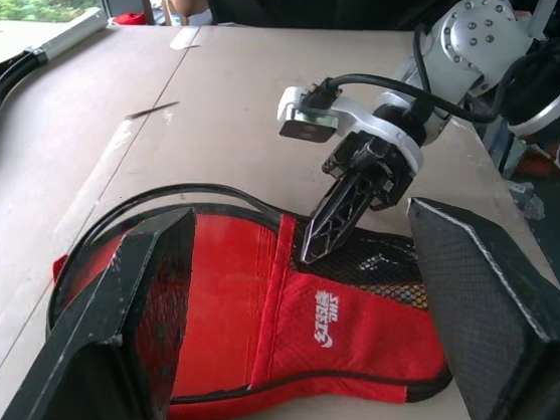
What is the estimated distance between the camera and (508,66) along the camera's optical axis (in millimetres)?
271

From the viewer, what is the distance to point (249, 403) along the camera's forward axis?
0.23 meters

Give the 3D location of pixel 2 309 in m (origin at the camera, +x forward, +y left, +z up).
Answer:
(0.271, 0.195, -0.071)

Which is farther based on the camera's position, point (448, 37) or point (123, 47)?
point (123, 47)

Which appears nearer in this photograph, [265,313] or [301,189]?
[265,313]

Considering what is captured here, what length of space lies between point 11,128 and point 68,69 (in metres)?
0.15

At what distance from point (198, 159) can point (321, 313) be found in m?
0.21

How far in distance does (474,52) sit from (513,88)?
0.04 metres

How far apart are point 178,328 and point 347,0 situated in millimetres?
637

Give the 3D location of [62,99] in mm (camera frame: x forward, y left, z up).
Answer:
(480, 271, 138)

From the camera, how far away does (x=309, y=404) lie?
23.4cm

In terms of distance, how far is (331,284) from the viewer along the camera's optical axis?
273 mm

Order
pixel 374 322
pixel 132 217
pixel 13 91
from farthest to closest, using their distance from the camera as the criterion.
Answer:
pixel 13 91, pixel 132 217, pixel 374 322

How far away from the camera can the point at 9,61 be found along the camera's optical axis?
506 mm

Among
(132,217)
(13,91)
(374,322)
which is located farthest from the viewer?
(13,91)

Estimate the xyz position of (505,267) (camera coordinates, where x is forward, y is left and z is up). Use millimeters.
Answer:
(66, -37, -10)

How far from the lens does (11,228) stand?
32.7 centimetres

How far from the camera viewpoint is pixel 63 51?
0.57 metres

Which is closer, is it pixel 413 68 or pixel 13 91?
pixel 413 68

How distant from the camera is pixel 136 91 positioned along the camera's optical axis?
19.51 inches

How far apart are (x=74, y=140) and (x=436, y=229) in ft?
1.41

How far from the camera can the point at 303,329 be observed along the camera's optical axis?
0.25m

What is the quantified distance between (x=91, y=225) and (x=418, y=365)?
271mm
